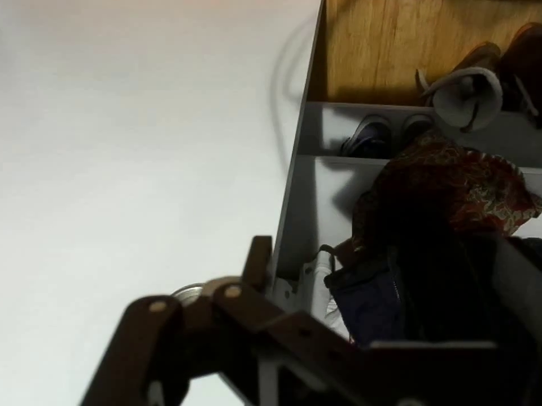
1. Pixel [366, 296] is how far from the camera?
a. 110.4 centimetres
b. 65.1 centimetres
b
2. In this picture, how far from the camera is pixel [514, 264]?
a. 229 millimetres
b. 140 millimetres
b
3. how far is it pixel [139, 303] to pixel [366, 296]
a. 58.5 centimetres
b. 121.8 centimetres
a
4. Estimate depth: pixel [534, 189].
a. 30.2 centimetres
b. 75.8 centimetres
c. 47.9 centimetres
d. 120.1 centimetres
b
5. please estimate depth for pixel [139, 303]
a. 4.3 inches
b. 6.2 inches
a
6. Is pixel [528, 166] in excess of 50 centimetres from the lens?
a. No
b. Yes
b
